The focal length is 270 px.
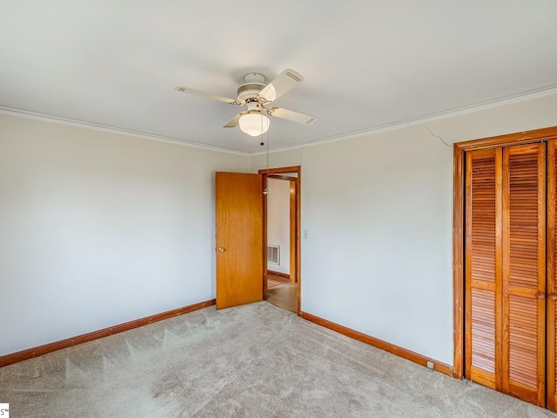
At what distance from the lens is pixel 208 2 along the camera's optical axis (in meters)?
1.14

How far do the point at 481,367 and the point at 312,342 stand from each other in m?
1.51

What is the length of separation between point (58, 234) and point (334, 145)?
10.4 feet

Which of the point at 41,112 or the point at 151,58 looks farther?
the point at 41,112

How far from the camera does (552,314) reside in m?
2.01

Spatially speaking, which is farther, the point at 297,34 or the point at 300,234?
the point at 300,234

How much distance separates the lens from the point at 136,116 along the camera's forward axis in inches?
105

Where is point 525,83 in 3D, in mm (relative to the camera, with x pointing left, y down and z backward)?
(-1711, -870, -1876)

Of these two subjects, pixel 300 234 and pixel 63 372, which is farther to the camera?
pixel 300 234

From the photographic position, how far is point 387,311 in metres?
2.85

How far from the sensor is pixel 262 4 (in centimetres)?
115

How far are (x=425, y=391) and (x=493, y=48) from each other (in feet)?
8.13

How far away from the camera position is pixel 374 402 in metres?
2.07

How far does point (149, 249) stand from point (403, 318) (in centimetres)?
305

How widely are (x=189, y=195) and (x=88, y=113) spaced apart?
1544 millimetres

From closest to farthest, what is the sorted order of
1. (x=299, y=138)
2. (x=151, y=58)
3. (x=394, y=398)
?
(x=151, y=58) → (x=394, y=398) → (x=299, y=138)

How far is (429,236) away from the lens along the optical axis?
2555 mm

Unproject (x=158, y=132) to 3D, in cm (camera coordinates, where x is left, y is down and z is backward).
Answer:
(146, -93, -326)

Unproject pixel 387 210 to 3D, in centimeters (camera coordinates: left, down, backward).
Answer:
(-115, 2, -285)

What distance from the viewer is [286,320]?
354 centimetres

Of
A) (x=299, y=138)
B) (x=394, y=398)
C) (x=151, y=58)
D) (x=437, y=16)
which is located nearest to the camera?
(x=437, y=16)

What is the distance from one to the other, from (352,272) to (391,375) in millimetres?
1056

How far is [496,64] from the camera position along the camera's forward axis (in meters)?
1.63
